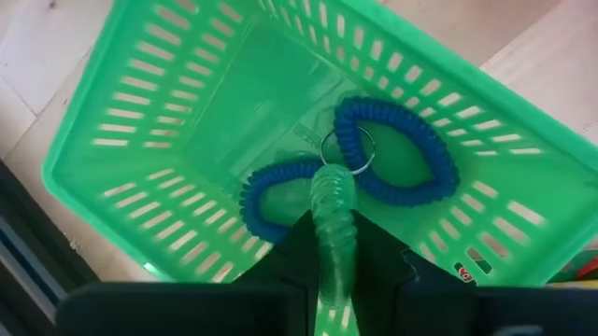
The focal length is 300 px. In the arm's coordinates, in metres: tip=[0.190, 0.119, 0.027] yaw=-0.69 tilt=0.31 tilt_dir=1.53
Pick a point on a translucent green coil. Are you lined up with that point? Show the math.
Translucent green coil: pixel (334, 224)
Spot straight below the gripper: (337, 202)
Gap right in the image ≈ 0.003 m
Gap up in the image ≈ 0.005 m (as if seen from straight overhead; perspective puts the point's pixel below the landing spot)
Image right, in the arm's axes = (cos(yaw), sin(yaw)) = (cos(-0.69), sin(-0.69)) = (0.771, -0.637)
Image up, in the arm's axes = (-sin(yaw), cos(yaw)) = (0.637, 0.771)
Move = gap right × image right + gap up × image up = 0.003 × (0.771, -0.637) + 0.005 × (0.637, 0.771) = (0.005, 0.002) m
Goal = tip + move = (0.190, 0.119) + (0.005, 0.002) = (0.195, 0.121) m
Length of the move = √(0.005² + 0.002²) = 0.005 m
Lined up (within 0.02 m)? 0.005 < 0.02, so yes
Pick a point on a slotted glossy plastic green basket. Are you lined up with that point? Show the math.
Slotted glossy plastic green basket: pixel (187, 111)
Spot straight below the gripper: (337, 202)
Gap right in the image ≈ -0.073 m
Gap up in the image ≈ 0.044 m
Image right, in the arm's axes = (cos(yaw), sin(yaw)) = (cos(-0.69), sin(-0.69)) = (0.771, -0.637)
Image up, in the arm's axes = (-sin(yaw), cos(yaw)) = (0.637, 0.771)
Move = gap right × image right + gap up × image up = -0.073 × (0.771, -0.637) + 0.044 × (0.637, 0.771) = (-0.028, 0.080) m
Goal = tip + move = (0.190, 0.119) + (-0.028, 0.080) = (0.162, 0.199) m
Length of the move = √((-0.028)² + 0.080²) = 0.085 m
Lined up (within 0.02 m)? 0.085 ≥ 0.02, so no
